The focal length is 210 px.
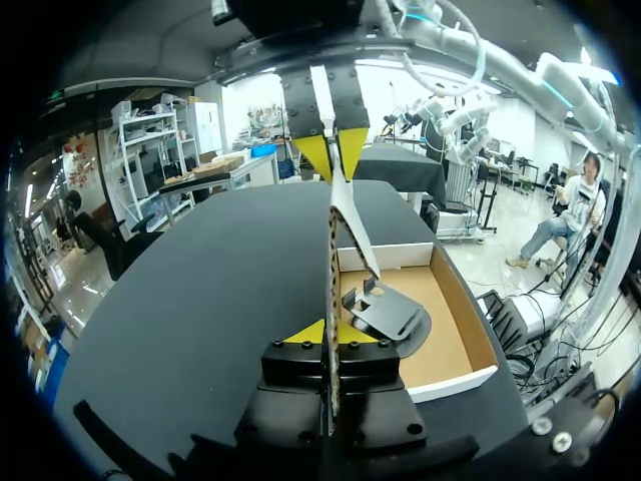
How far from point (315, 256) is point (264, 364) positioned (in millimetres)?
285

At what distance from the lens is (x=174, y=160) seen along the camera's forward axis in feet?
8.353

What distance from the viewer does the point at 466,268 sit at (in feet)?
4.591

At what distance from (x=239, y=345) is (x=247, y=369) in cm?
3.5

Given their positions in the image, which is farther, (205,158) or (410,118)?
(205,158)

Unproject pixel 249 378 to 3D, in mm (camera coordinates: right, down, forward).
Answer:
(-82, 135, 176)

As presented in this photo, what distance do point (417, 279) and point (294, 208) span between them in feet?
1.185

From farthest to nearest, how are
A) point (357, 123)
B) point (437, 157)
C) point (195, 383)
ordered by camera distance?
point (437, 157), point (195, 383), point (357, 123)

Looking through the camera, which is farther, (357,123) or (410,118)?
(410,118)

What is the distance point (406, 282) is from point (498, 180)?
2114 mm

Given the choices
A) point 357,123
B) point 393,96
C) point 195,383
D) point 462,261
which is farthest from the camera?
point 393,96

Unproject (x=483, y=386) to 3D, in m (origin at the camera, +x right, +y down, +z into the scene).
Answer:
(0.158, 0.143, 0.137)

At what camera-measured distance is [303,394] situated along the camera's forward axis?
0.064 m

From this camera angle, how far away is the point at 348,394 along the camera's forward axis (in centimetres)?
6.4

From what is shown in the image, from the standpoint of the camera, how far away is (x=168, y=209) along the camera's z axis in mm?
1386

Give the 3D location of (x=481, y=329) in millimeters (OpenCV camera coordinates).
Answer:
(160, 86, 168)

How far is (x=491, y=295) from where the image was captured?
1.038 m

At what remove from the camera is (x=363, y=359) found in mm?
73

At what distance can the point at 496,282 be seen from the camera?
4.017 feet

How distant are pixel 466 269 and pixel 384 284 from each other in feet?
4.849

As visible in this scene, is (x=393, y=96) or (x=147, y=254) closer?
(x=147, y=254)

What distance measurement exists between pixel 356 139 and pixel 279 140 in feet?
14.676

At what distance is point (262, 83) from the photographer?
348.8 cm
